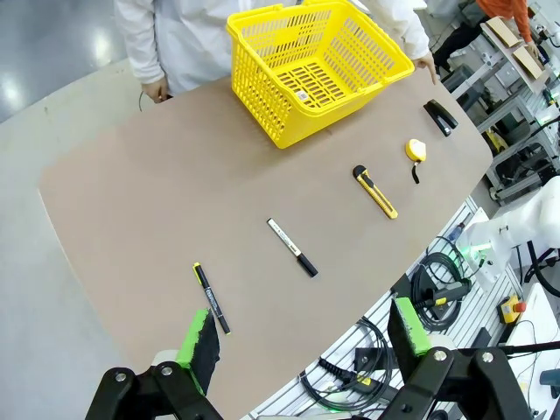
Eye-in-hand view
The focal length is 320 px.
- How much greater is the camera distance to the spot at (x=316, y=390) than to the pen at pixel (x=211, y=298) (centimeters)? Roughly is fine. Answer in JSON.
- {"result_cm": 12}
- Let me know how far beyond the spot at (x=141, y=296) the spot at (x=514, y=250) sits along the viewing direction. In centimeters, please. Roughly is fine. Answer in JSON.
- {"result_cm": 147}
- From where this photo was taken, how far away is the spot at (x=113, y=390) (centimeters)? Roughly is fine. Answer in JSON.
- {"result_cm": 8}
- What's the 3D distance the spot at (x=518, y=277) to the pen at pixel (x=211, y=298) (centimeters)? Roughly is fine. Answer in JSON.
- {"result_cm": 227}
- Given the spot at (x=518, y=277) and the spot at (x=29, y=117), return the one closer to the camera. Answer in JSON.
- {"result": "spot at (x=29, y=117)"}
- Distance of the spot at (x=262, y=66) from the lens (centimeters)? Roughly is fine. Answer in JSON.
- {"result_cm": 48}
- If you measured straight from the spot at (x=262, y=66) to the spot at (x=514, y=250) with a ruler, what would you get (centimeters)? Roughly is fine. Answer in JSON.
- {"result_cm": 242}
